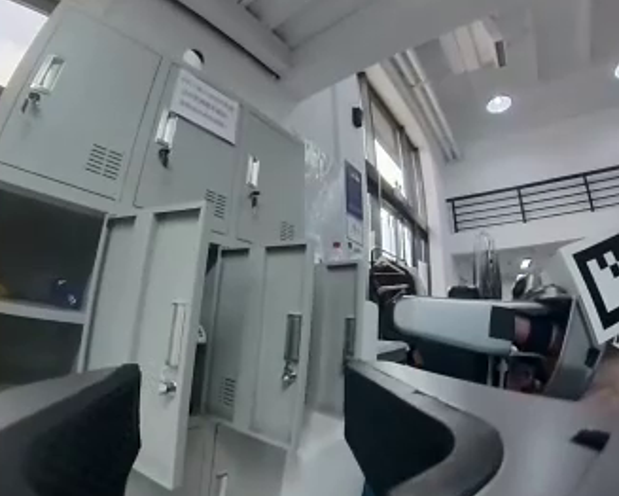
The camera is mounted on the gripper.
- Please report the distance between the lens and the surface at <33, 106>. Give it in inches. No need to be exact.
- 13 inches
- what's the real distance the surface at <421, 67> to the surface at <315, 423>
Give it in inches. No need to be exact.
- 210 inches
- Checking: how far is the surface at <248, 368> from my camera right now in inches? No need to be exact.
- 23 inches
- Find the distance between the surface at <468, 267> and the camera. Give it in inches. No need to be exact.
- 228 inches
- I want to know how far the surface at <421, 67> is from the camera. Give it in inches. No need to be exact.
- 171 inches
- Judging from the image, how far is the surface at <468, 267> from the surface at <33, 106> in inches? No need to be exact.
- 263 inches
